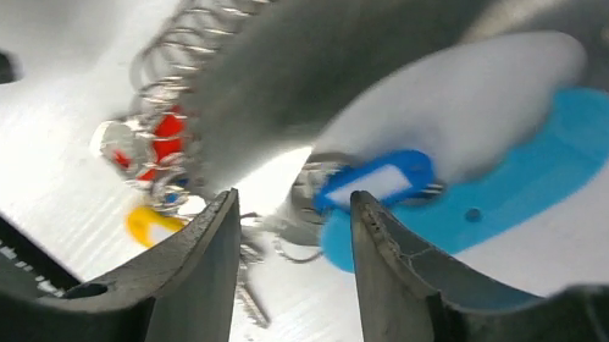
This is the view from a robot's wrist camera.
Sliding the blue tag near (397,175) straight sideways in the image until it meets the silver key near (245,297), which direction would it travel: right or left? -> Left
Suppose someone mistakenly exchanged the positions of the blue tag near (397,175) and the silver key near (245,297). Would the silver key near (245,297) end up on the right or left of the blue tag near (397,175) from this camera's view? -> Right
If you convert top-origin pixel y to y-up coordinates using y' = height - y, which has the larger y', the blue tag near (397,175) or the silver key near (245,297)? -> The blue tag
